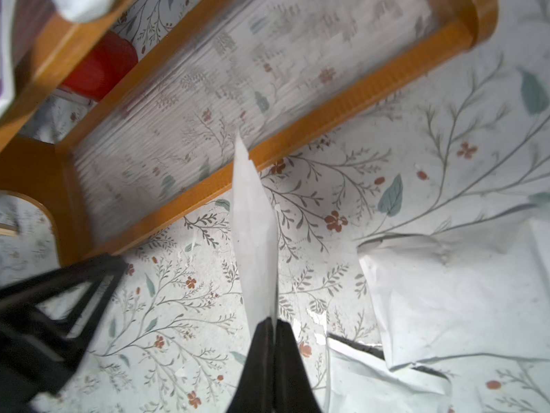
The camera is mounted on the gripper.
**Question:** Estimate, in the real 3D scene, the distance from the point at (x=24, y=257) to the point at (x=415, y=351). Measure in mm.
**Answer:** 615mm

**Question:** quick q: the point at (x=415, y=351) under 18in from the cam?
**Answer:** Yes

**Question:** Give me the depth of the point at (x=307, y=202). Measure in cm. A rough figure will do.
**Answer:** 22cm

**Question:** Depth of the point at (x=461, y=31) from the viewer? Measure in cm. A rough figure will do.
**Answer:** 16cm

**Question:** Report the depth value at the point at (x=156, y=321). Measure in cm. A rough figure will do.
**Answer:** 29cm

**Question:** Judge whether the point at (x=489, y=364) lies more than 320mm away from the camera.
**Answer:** No

